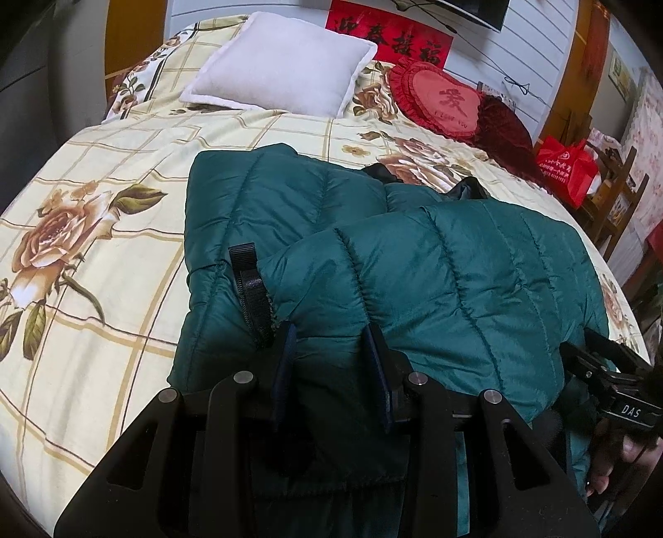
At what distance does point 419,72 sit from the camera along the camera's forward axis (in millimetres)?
690

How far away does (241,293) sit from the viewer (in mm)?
112

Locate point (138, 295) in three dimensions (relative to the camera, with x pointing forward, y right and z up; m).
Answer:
(0.147, -0.136, -0.018)

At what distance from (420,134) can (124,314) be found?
0.827m

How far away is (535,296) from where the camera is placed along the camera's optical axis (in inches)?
4.77

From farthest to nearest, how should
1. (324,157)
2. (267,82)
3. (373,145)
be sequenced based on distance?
(267,82)
(373,145)
(324,157)

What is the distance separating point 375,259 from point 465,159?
1.823 feet

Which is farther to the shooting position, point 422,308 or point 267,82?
point 267,82

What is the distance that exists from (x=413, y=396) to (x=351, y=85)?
0.692m

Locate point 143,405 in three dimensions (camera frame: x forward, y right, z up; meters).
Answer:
(0.102, -0.104, -0.077)

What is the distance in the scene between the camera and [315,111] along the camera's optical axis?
0.495 metres

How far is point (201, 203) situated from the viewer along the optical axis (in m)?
0.138

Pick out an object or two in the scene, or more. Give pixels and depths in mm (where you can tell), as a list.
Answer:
- bed (104, 290)
- red bag (568, 170)
- white pillow (282, 79): 451 mm
- dark red cushion (506, 124): 776 mm
- black strap (249, 286): 110 mm
- dark green quilted jacket (448, 282): 118 mm

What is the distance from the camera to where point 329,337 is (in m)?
0.106

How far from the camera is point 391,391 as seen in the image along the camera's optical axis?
70mm

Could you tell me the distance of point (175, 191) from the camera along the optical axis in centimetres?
22.9

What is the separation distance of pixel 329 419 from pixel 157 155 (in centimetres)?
37.0

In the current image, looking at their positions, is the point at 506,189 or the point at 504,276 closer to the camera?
the point at 504,276
